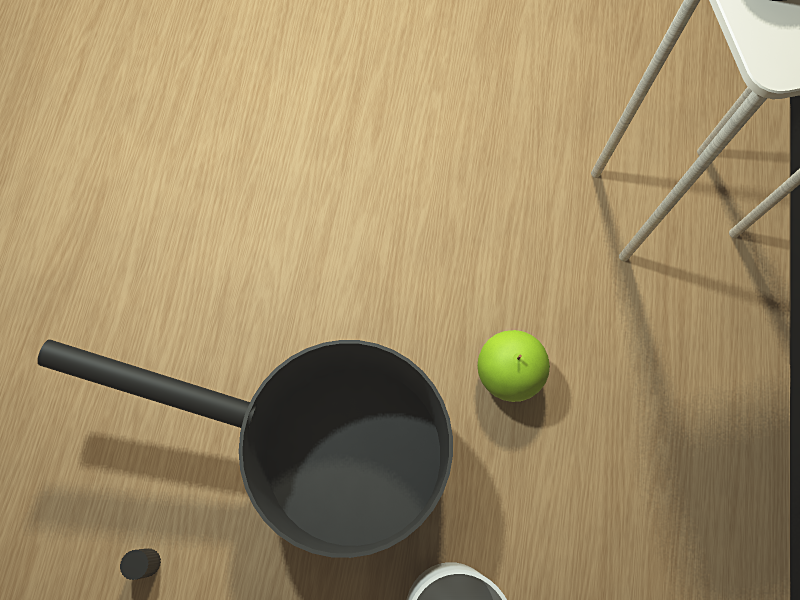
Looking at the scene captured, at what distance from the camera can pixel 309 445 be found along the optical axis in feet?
2.109

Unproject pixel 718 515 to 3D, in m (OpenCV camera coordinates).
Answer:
(0.286, 0.193, 0.627)

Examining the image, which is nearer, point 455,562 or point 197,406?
point 197,406

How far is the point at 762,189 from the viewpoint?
723 mm

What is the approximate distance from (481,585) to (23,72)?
2.344ft

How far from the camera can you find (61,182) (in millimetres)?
729

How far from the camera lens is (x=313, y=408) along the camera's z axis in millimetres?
653

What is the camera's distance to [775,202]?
2.060ft

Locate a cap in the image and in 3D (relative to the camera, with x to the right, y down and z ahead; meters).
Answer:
(140,563), at (-0.218, 0.221, 0.587)

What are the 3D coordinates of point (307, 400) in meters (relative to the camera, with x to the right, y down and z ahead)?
(-0.087, 0.094, 0.655)

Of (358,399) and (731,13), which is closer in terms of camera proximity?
(731,13)

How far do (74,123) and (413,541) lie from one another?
0.557 meters

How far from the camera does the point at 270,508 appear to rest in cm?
57.7

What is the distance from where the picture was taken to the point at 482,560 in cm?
61.6

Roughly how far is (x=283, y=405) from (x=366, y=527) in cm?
13.4

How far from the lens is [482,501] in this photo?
63.1 centimetres

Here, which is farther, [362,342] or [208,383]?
[208,383]

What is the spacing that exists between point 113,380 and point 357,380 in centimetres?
21.6
